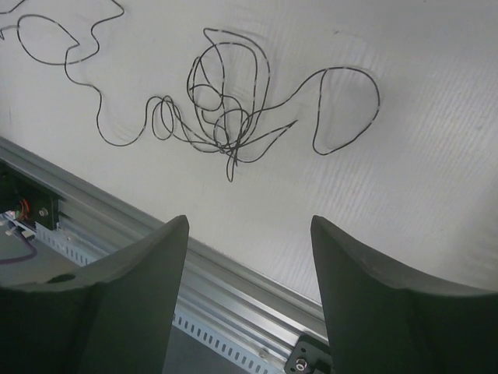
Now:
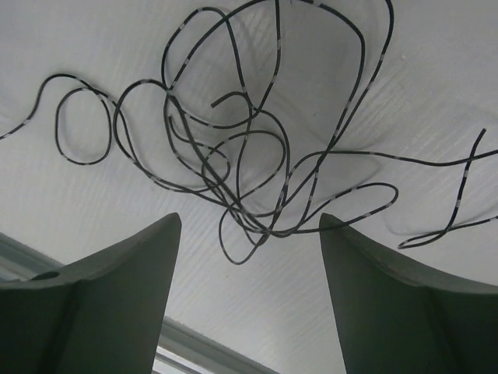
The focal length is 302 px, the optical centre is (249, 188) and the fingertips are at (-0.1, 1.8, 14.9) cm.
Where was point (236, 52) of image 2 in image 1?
[204, 73]
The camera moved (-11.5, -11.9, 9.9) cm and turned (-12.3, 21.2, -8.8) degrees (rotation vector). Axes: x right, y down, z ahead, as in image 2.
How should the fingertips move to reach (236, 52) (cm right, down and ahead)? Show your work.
Match in image 1: (204, 73)
Lens distortion: small
With the camera's turn undone = (204, 73) rotated by (12.3, -21.2, 8.8) degrees = (93, -50)
Shift in x = 93 - 236 = -143 px
Pixels from centre = 93 - 249 = -156 px
Depth = (focal length * move right - pixels from centre * move ahead) / shift = (302 * (-11.5) - (-156) * 9.9) / (-143) = (-3473 - (-1544.4)) / (-143) = -1928.6 / (-143) = 13.5 cm
Right of the camera = (x - centre x) * depth / focal length = (236 - 249) * 13.5 / 302 = -0.6 cm
Down from the camera = (y - centre y) * depth / focal length = (52 - 188) * 13.5 / 302 = -6.1 cm
From the fingertips = (right, down, depth) - fingertips = (-0.6, -6.1, 13.5) - (-0.1, 1.8, 14.9) = (-0.5, -7.9, -1.4) cm
Would the fingertips close on that exact spot? no
